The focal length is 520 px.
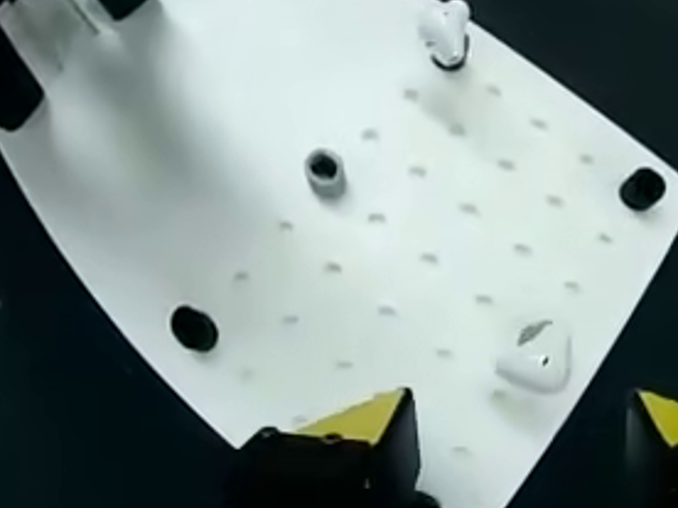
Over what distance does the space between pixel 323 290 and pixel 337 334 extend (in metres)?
0.013

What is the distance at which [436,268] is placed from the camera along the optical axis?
151 millimetres

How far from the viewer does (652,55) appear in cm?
17.0

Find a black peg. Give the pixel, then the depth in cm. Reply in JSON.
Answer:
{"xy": [644, 187], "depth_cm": 14.4}

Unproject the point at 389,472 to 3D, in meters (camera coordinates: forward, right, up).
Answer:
(0.092, 0.007, -0.041)

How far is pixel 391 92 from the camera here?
0.167 m

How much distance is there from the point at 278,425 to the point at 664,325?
126 mm

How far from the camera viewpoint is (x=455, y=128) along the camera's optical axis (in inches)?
6.36

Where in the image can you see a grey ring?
(323, 170)

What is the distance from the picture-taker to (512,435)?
0.448ft

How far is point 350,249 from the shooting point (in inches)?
6.09

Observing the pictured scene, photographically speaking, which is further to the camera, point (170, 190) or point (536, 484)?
point (170, 190)

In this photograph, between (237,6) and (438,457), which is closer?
(438,457)

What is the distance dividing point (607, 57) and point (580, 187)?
64 millimetres

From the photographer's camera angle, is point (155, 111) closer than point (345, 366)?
No

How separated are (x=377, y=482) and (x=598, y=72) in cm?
16.6

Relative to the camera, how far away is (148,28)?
0.184m

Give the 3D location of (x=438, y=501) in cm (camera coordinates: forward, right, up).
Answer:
(13.4, 2.3, -7.1)

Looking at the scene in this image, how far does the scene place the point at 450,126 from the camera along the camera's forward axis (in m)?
0.162

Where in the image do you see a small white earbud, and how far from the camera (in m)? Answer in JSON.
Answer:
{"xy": [534, 361], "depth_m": 0.109}
